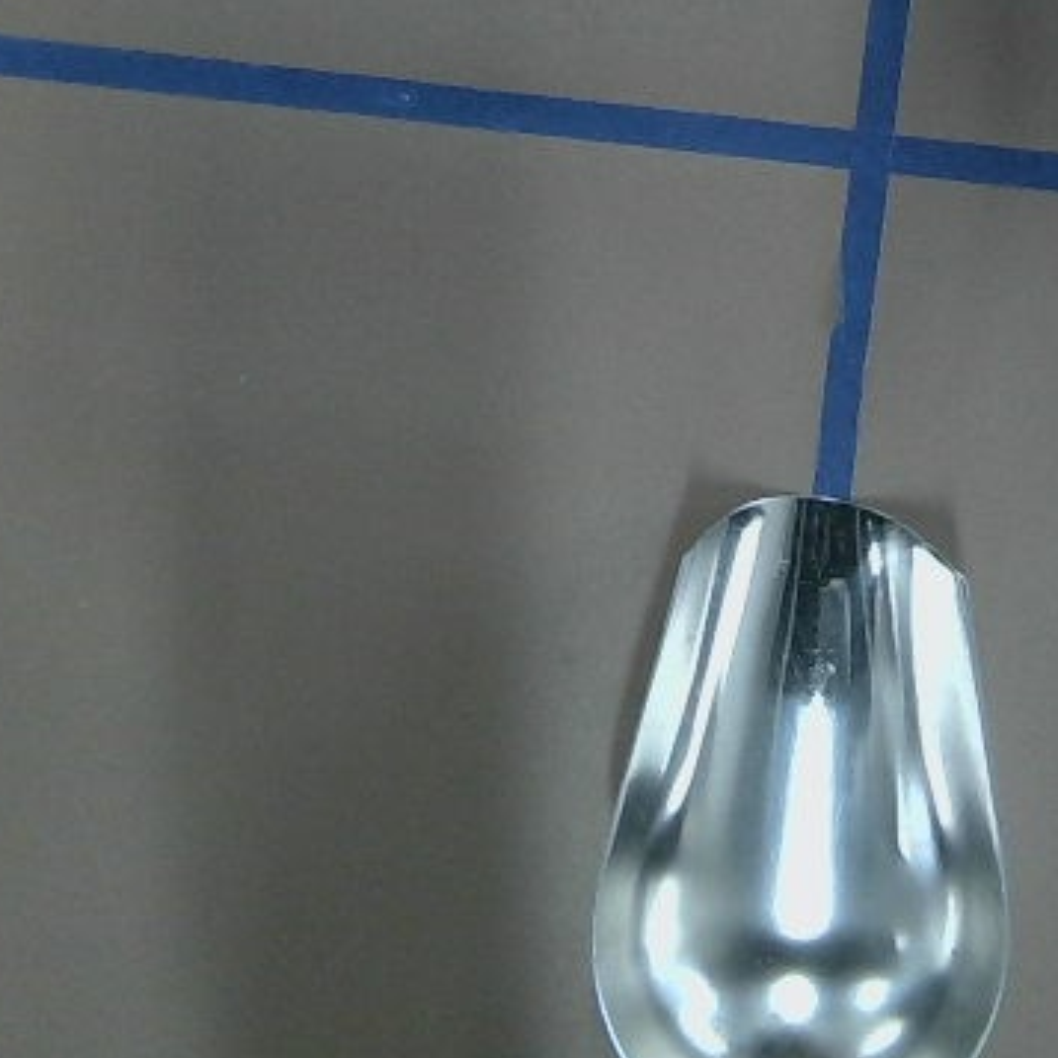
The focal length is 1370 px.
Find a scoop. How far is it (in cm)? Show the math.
Position in the image: (804, 920)
Opposite edges: (623, 788), (988, 788)
Apparent span = 988 - 623 = 365 px
Real span ≈ 9.0 cm
Distance from the camera = focal length * real span / apparent span = 1370 * 9.0 / 365 = 33.8 cm
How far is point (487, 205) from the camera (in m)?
0.348
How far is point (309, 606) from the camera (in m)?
0.352
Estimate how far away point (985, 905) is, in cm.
33.3
